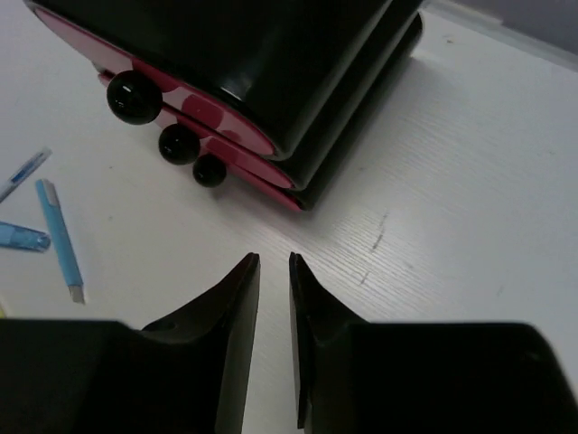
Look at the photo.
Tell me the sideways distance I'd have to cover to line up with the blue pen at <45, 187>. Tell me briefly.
About 10.1 inches to the left, I think.
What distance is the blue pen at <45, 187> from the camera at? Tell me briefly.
Around 14.8 inches.
